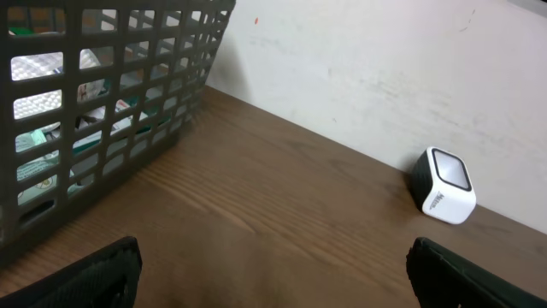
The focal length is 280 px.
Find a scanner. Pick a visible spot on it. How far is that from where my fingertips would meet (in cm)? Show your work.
Where the fingertips would meet: pixel (272, 252), depth ≈ 9.5 cm
Scanner: pixel (445, 186), depth ≈ 47.7 cm
Ahead = object depth - fingertip depth = 47.7 - 9.5 = 38.2 cm
Right of the fingertips ≈ 29.5 cm
Down from the fingertips ≈ 2.2 cm
Total distance = √(ahead² + right² + down²) = √(38.2² + 29.5² + 2.2²) = 48.3 cm
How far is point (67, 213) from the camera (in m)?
0.245
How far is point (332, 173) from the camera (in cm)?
50.4
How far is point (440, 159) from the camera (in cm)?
52.7
